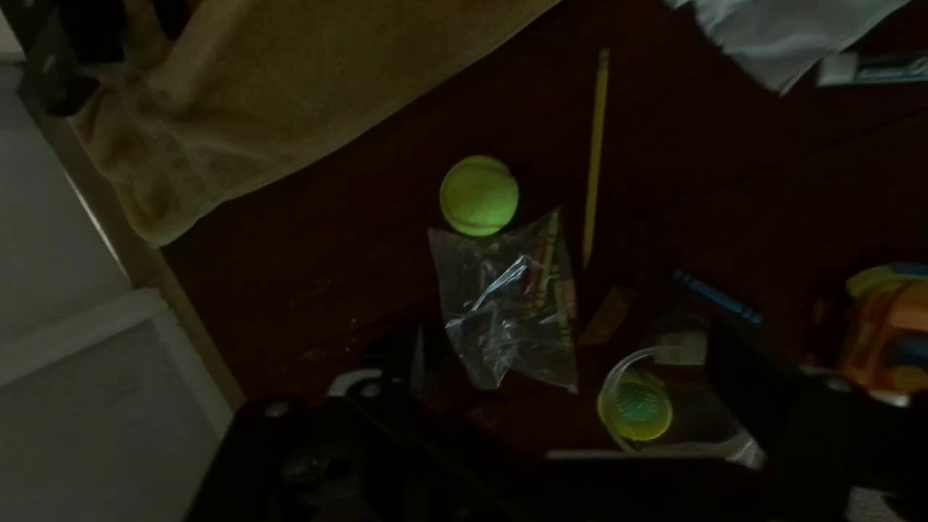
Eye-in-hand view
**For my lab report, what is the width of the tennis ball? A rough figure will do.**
approx. 6 cm

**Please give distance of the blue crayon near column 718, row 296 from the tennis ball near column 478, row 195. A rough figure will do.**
approx. 20 cm

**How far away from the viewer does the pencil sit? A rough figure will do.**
approx. 42 cm

